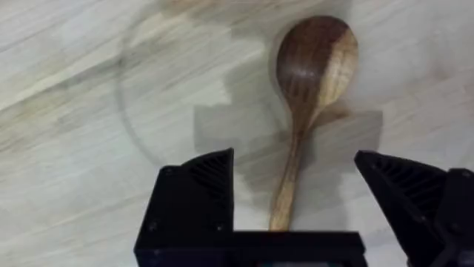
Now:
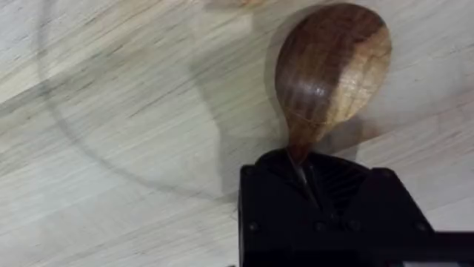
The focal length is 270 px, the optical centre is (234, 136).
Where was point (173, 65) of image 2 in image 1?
[196, 52]
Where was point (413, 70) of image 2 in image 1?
[376, 62]
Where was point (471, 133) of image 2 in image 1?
[428, 116]
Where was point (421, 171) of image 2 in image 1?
[390, 147]
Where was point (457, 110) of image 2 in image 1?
[414, 96]
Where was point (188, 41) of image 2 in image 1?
[208, 35]
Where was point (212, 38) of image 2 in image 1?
[225, 33]
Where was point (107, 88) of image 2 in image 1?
[147, 68]
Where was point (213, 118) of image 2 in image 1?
[223, 94]
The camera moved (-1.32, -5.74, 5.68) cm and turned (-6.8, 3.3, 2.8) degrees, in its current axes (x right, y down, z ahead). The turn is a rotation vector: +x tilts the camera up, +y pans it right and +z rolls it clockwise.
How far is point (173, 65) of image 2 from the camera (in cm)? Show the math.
Match in image 1: (196, 52)
Lens distortion: small
Without the rotation = (196, 52) rotated by (6.8, -3.3, -2.8) degrees = (173, 17)
Parallax in y = 17 - 65 = -48 px
Pixels from centre = 17 - 136 = -119 px
Depth = (focal length * move down - pixels from centre * move ahead) / parallax = (270 * (-5.74) - (-119) * 5.68) / (-48) = (-1549.8 - (-675.92)) / (-48) = -873.88 / (-48) = 18.2 cm
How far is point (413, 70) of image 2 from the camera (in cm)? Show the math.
Match in image 1: (376, 62)
Lens distortion: small
Without the rotation = (376, 62) rotated by (6.8, -3.3, -2.8) degrees = (358, 22)
Parallax in x = 358 - 413 = -55 px
Pixels from centre = 358 - 234 = 124 px
Depth = (focal length * move right - pixels from centre * move ahead) / parallax = (270 * (-1.32) - 124 * 5.68) / (-55) = (-356.4 - 704.32) / (-55) = -1060.72 / (-55) = 19.3 cm
